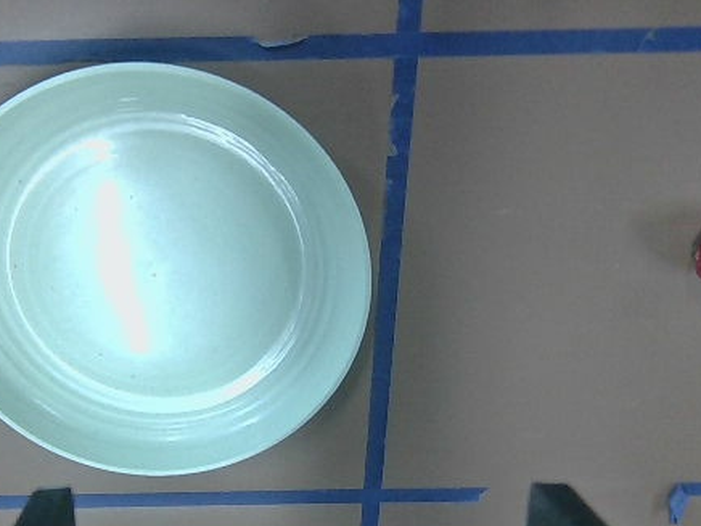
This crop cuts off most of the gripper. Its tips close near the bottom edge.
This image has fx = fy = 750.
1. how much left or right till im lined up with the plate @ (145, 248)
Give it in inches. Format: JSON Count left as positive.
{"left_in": 2.4}
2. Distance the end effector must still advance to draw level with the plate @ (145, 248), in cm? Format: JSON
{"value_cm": 19.2}
